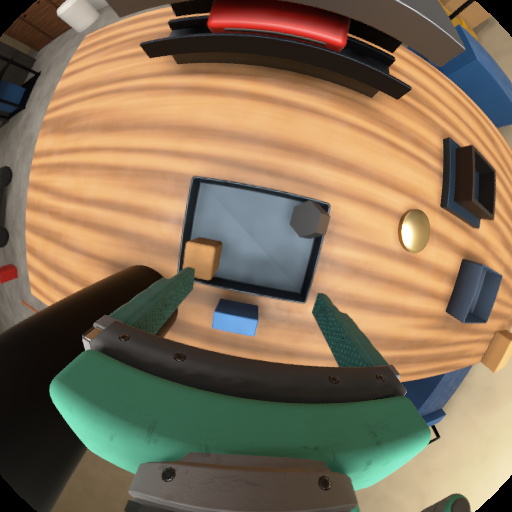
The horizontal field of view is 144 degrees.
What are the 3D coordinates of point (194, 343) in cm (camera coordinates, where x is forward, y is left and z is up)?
(30.0, 10.0, -14.3)

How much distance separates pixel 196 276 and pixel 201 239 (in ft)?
0.16

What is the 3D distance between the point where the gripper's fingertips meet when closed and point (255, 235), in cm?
8.5

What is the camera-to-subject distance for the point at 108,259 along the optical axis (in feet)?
0.90

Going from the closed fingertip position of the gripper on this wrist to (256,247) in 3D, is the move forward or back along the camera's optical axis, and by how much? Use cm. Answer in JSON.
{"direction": "forward", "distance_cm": 5.9}

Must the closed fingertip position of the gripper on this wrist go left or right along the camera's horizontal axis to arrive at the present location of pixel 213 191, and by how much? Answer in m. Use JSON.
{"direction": "left", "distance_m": 0.054}

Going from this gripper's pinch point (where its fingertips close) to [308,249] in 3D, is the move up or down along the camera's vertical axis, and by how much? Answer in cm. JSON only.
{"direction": "up", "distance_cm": 4.6}

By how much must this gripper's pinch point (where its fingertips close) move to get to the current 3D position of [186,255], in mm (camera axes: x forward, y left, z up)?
(10, 76, 37)

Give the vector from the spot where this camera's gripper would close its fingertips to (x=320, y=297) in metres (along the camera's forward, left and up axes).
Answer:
(-0.012, -0.065, -0.004)

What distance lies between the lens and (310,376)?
6.6cm

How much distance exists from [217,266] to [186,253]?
0.05 meters

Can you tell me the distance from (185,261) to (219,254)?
0.155 feet

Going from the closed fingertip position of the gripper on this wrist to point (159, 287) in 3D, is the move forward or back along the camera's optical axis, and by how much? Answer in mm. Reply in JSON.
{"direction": "back", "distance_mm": 69}

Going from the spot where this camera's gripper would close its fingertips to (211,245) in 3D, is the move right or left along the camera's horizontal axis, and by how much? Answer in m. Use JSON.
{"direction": "left", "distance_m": 0.047}

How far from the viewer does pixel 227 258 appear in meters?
0.27

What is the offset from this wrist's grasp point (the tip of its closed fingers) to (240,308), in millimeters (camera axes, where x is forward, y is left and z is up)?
(57, 20, -32)

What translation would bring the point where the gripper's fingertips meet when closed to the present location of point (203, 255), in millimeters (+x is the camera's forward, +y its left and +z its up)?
(10, 56, 37)

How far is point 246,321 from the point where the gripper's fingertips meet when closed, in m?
0.06

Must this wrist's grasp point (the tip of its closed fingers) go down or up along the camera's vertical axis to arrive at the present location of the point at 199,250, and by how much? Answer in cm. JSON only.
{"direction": "up", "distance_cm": 4.3}

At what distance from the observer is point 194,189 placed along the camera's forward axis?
0.772 feet
